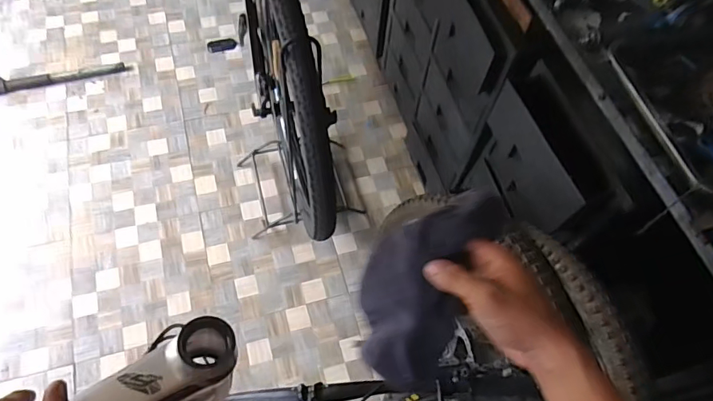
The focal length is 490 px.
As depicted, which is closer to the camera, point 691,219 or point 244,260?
point 691,219

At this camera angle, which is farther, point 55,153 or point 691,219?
point 55,153

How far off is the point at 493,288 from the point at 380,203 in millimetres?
1298

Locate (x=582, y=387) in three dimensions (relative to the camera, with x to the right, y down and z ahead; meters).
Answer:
(0.180, 0.149, 0.390)

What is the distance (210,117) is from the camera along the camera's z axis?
1.849m

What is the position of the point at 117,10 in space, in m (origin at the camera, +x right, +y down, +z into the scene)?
(-0.991, -0.786, 2.073)

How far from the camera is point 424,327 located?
1.545 feet

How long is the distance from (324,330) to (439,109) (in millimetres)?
746

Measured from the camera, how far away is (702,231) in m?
0.695

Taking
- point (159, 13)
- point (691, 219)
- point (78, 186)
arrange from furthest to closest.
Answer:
point (159, 13)
point (78, 186)
point (691, 219)

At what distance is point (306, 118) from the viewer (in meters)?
1.001

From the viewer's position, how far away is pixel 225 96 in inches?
74.74

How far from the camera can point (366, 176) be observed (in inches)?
70.17

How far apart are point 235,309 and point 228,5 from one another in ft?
4.407

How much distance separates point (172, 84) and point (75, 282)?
825 millimetres

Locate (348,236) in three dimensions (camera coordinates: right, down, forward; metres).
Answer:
(-0.026, 0.121, 1.634)

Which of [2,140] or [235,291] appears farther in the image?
[2,140]

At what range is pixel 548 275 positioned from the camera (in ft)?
2.922

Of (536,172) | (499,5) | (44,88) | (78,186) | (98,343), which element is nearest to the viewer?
(536,172)

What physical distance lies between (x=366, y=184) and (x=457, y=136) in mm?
449

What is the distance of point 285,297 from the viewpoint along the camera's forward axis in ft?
4.971

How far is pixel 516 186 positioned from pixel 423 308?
2.597 ft

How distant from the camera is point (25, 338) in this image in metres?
1.393
